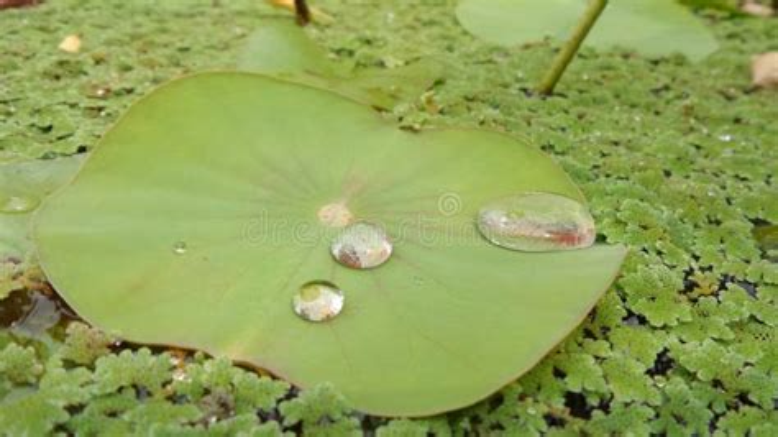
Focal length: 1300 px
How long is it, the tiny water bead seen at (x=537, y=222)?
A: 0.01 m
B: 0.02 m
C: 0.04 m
B
